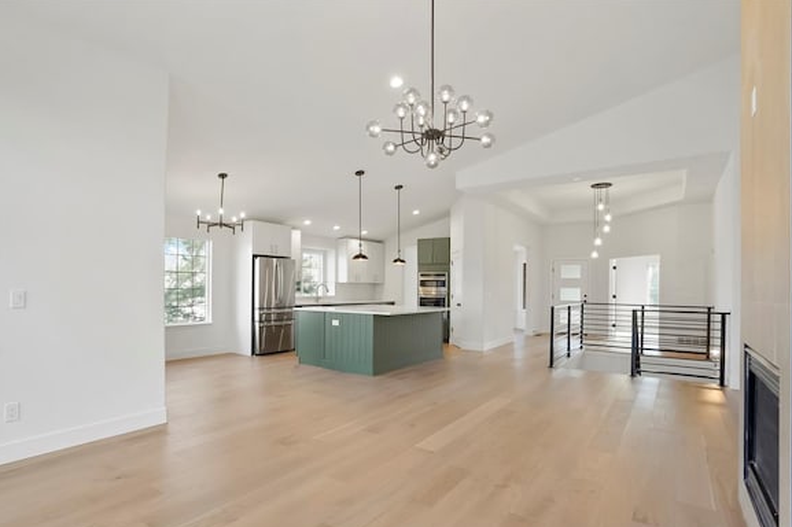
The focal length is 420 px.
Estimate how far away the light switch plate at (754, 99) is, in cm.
197.8
